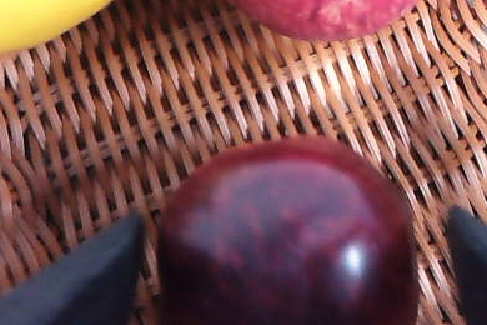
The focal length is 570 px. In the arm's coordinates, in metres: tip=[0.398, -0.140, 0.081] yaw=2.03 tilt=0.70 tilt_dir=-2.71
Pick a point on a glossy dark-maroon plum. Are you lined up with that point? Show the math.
Glossy dark-maroon plum: pixel (286, 270)
Spot straight below the gripper: (302, 225)
Gap right in the image ≈ -0.004 m
Gap up in the image ≈ -0.009 m
Image right, in the arm's axes = (cos(yaw), sin(yaw)) = (cos(2.03), sin(2.03)) = (-0.443, 0.896)
Image up, in the arm's axes = (-sin(yaw), cos(yaw)) = (-0.896, -0.443)
Move = gap right * image right + gap up * image up = -0.004 * (-0.443, 0.896) + (-0.009) * (-0.896, -0.443) = (0.010, 0.000) m
Goal = tip + move = (0.398, -0.140) + (0.010, 0.000) = (0.408, -0.140) m
Length of the move = sqrt(0.010^2 + 0.000^2) = 0.010 m
Lined up (within 0.02 m)? 0.010 < 0.02, so yes
